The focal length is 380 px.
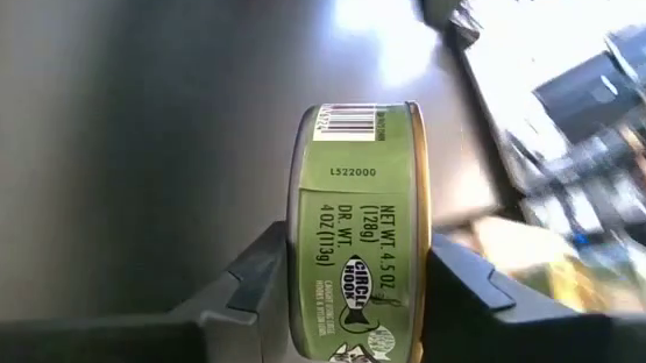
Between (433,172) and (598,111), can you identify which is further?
(598,111)

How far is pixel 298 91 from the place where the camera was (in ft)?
0.904

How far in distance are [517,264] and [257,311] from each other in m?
0.282

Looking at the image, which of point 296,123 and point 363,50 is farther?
point 363,50

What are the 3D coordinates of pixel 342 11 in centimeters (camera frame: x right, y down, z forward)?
(2.0, -17.5, 38.5)

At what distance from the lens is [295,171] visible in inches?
3.75

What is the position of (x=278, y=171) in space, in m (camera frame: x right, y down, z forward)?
(-0.027, -0.006, 0.229)

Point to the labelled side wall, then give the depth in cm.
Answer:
[353,213], 8.7 cm

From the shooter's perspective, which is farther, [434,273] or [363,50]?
[363,50]

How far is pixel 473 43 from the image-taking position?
0.590m

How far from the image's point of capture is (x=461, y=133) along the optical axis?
18.12 inches

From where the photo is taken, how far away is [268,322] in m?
0.059

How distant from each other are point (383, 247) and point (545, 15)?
3.599 metres

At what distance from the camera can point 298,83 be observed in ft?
0.918

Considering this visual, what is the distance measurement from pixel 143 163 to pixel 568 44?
3.552m

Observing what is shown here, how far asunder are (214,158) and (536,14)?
3.532 metres

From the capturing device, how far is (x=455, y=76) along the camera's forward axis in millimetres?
543

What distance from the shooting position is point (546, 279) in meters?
0.266
